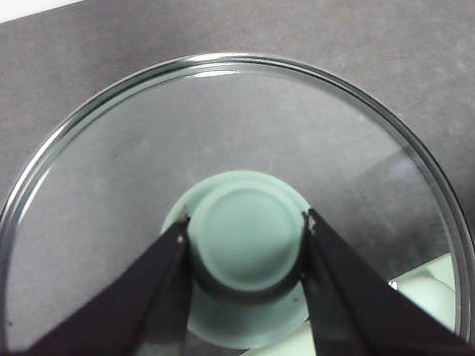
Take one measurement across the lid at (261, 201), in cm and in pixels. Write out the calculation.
Real size: about 14.8 cm
Edge pixels: (1, 215), (451, 192)
Size in pixels = sqrt((451 - 1)^2 + (215 - 192)^2) = 451 px
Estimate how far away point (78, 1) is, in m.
0.479
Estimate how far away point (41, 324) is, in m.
0.344
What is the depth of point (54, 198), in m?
0.387
